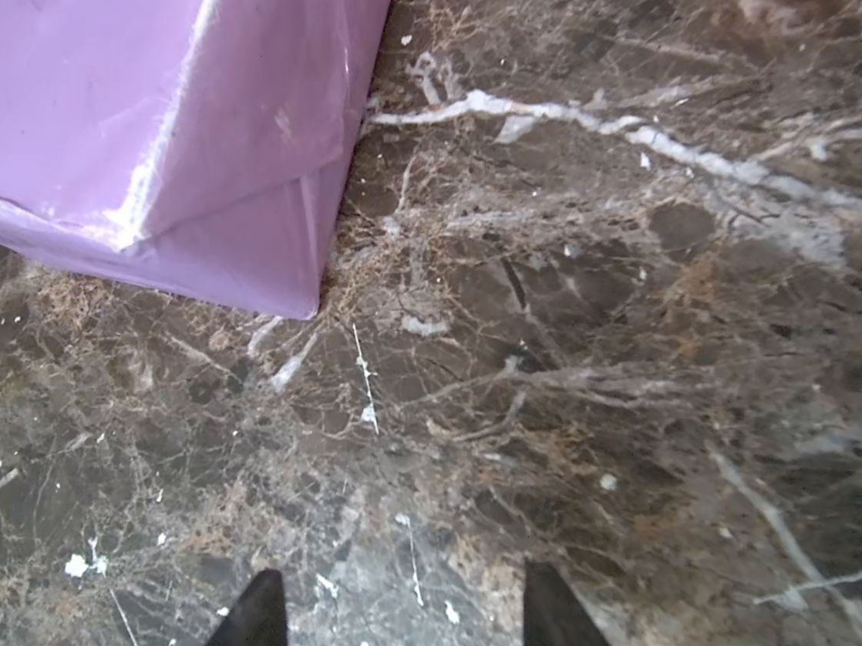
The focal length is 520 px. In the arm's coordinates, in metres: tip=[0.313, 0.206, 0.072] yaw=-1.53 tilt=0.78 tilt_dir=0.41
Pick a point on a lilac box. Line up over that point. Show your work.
Lilac box: pixel (121, 85)
Spot straight below the gripper: (476, 537)
Gap right in the image ≈ -0.065 m
Gap up in the image ≈ 0.102 m
Image right, in the arm's axes = (cos(yaw), sin(yaw)) = (cos(-1.53), sin(-1.53)) = (0.041, -0.999)
Image up, in the arm's axes = (-sin(yaw), cos(yaw)) = (0.999, 0.041)
Move = gap right × image right + gap up × image up = -0.065 × (0.041, -0.999) + 0.102 × (0.999, 0.041) = (0.099, 0.069) m
Goal = tip + move = (0.313, 0.206) + (0.099, 0.069) = (0.412, 0.275) m
Distance to move = √(0.099² + 0.069²) = 0.121 m
Already lined up (within 0.02 m)? 0.121 ≥ 0.02, so no
